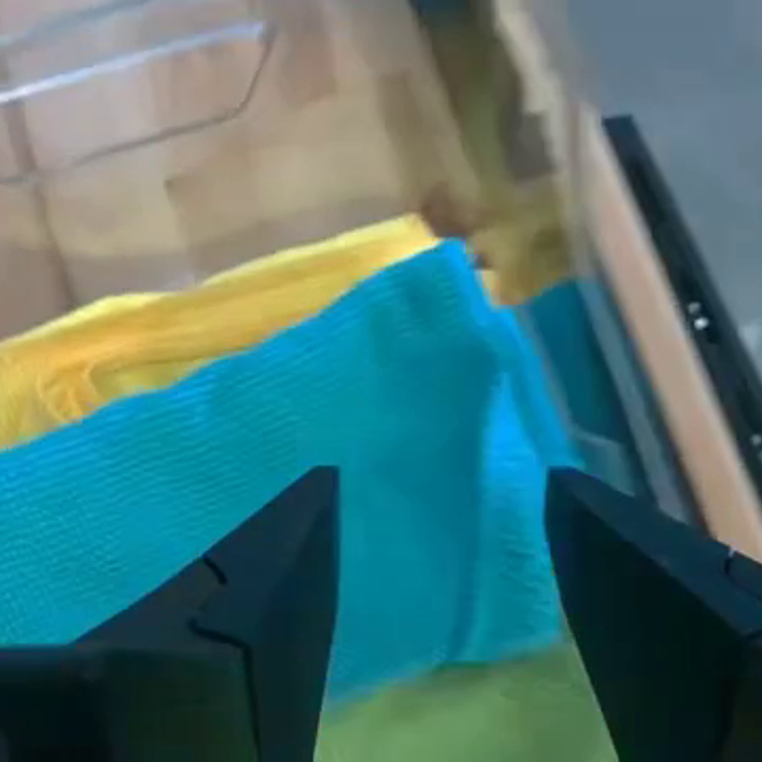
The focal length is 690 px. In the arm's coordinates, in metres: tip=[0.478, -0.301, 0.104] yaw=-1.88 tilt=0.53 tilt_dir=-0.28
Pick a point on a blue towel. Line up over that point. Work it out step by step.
Blue towel: at (394, 392)
Where the gripper would land: (450, 499)
Offset right in the picture ≈ -0.011 m
Offset up in the picture ≈ 0.022 m
Picture right, in the arm's axes = (cos(yaw), sin(yaw)) = (cos(-1.88), sin(-1.88)) = (-0.304, -0.953)
Picture up, in the arm's axes = (-sin(yaw), cos(yaw)) = (0.953, -0.304)
Move = offset right * picture right + offset up * picture up = -0.011 * (-0.304, -0.953) + 0.022 * (0.953, -0.304) = (0.024, 0.004) m
Target = tip + move = (0.478, -0.301) + (0.024, 0.004) = (0.502, -0.297) m
Length of the move = sqrt(0.024^2 + 0.004^2) = 0.024 m
Lined up before moving (within 0.02 m)? 0.024 >= 0.02, so no
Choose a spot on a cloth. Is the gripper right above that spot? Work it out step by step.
Cloth: at (20, 388)
Where the gripper would land: (450, 499)
Offset right in the picture ≈ -0.101 m
Offset up in the picture ≈ 0.027 m
Picture right, in the arm's axes = (cos(yaw), sin(yaw)) = (cos(-1.88), sin(-1.88)) = (-0.304, -0.953)
Picture up, in the arm's axes = (-sin(yaw), cos(yaw)) = (0.953, -0.304)
Move = offset right * picture right + offset up * picture up = -0.101 * (-0.304, -0.953) + 0.027 * (0.953, -0.304) = (0.056, 0.088) m
Target = tip + move = (0.478, -0.301) + (0.056, 0.088) = (0.534, -0.213) m
Length of the move = sqrt(0.056^2 + 0.088^2) = 0.104 m
Lined up (within 0.02 m)? 0.104 >= 0.02, so no
